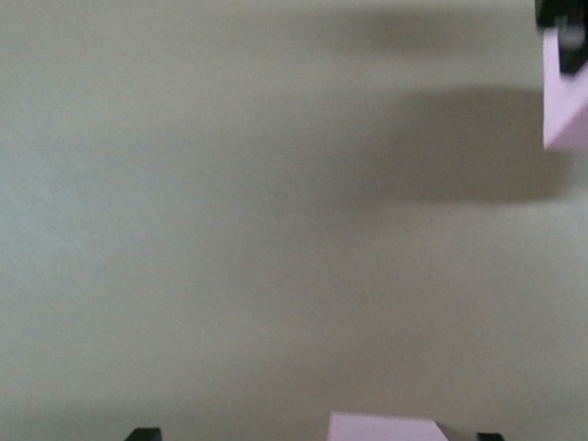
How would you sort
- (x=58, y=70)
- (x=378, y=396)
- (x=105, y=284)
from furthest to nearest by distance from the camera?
(x=58, y=70), (x=105, y=284), (x=378, y=396)

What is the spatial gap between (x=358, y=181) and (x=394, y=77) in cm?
6.6

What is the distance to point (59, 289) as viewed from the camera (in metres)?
0.32

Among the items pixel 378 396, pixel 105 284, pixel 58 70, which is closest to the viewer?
pixel 378 396

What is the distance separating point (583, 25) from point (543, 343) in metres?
0.18

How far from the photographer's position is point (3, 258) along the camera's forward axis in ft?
1.08

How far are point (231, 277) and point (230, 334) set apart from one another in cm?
3.3

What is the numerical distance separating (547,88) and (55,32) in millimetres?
285

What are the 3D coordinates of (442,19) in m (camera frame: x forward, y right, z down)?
(0.316, 0.089, -0.119)

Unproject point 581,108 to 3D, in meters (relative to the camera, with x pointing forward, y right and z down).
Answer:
(0.196, 0.111, -0.043)

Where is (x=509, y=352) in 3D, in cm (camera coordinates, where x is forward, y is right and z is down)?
(28.5, 12.2, 7.5)

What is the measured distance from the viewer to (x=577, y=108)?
0.650 feet

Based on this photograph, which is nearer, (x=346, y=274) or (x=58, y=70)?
(x=346, y=274)

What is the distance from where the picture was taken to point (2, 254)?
0.33 metres

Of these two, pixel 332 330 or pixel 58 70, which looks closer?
pixel 332 330

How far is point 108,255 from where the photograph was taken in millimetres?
321

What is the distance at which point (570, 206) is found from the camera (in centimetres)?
29.2

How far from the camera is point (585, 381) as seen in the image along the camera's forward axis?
0.909 ft

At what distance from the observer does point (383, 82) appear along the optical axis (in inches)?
12.41

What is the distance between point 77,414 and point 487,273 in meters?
0.25

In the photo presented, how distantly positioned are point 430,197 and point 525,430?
0.14 m

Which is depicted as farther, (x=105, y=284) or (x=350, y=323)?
(x=105, y=284)

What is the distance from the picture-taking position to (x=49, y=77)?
0.34 meters
